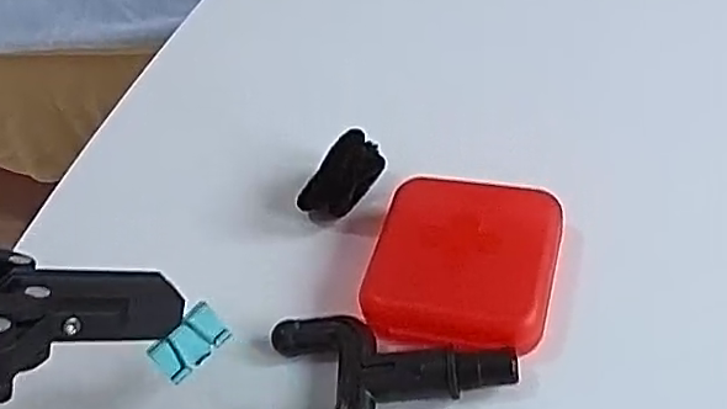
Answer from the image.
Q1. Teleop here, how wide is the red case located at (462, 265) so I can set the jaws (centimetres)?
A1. 6.2 cm

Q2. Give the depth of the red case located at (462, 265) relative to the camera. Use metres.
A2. 0.251 m

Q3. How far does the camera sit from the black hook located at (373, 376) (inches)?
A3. 9.4 in

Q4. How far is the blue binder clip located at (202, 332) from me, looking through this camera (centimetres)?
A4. 23.4 cm

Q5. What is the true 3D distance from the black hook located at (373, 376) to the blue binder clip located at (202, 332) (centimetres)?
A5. 5.6 cm

